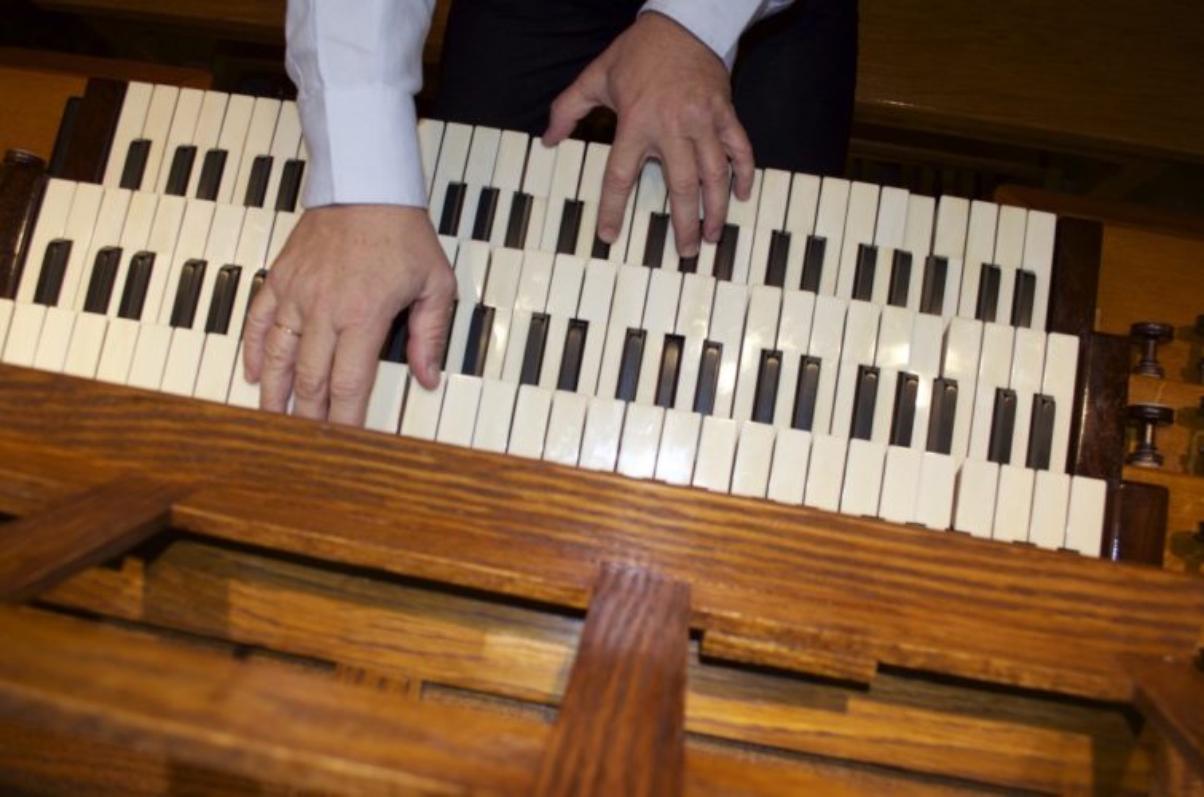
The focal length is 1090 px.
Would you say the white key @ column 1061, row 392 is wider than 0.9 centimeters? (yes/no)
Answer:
Yes
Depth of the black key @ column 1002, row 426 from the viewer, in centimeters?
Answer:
67 centimeters
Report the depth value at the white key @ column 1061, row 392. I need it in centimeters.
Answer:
68 centimeters
